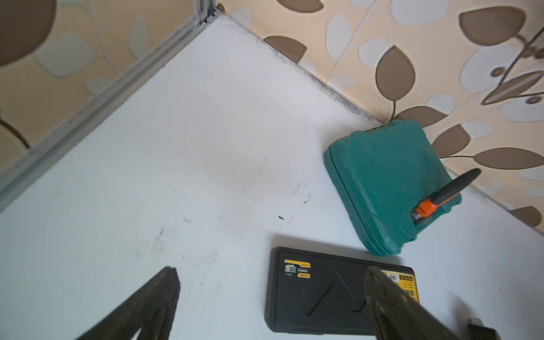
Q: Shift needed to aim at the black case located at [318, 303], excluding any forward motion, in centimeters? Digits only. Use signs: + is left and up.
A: -6.0, -16.8
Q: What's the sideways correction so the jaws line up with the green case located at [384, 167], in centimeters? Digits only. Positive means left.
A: -19.4
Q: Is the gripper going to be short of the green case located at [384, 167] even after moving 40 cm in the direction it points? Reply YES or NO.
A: NO
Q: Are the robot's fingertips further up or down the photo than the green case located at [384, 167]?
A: down
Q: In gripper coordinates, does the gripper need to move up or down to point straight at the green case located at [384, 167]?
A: down
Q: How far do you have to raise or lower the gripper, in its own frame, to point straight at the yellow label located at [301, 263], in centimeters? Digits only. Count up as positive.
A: -13.3
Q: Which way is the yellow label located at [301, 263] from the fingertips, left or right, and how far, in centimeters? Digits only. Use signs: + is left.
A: -4.0
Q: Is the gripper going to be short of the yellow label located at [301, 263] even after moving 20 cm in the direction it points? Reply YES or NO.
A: NO
